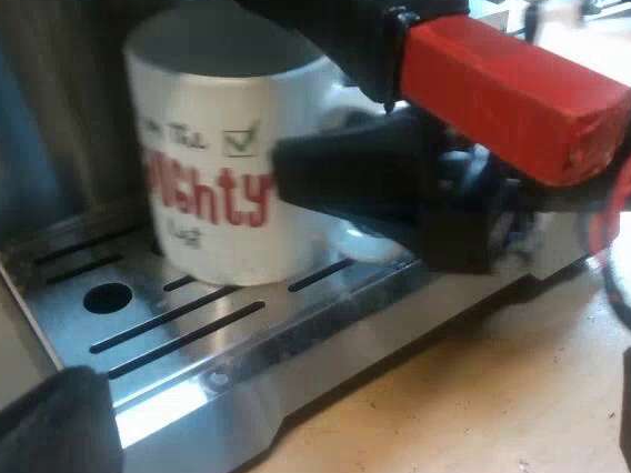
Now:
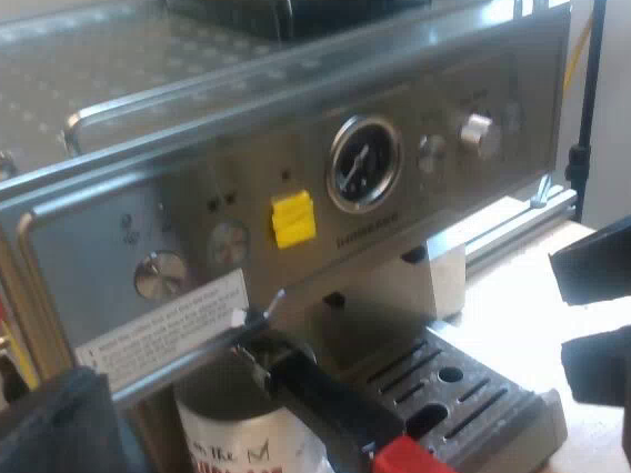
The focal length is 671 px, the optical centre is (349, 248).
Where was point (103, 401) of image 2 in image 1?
on the gripper
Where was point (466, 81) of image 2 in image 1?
out of view
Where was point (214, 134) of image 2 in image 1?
out of view
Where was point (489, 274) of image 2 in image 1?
hidden
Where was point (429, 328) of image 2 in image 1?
hidden
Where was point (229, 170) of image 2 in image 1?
out of view
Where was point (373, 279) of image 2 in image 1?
out of view
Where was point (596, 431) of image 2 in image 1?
out of view
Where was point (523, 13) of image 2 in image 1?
out of view
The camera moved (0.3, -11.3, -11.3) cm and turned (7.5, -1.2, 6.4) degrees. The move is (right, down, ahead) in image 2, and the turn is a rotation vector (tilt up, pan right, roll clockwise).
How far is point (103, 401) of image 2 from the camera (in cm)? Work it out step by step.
Same point in image 1: it moves with the camera, so can't triangulate
Estimated depth ~ 11.6 cm
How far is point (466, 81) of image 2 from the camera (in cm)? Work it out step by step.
Same point in image 1: out of view, so can't triangulate
Estimated depth ~ 32.4 cm
